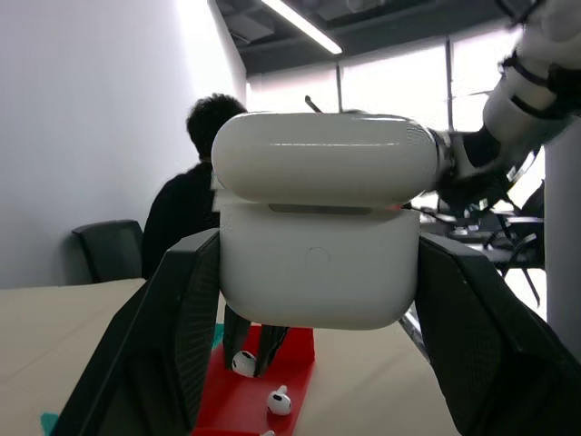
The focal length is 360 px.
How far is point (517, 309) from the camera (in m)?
0.061
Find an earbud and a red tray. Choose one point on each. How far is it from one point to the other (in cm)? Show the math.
Earbud: at (279, 404), depth ~ 26.2 cm
Red tray: at (219, 420), depth ~ 26.7 cm
Offset in the image plane ~ 4.7 cm
Depth offset = 26.7 - 26.2 = 0.5 cm
Straight-line distance = sqrt(offset in the image plane**2 + depth offset**2) = sqrt(4.7**2 + 0.5**2) = 4.7 cm
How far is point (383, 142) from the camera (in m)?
0.076
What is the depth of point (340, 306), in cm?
8.4
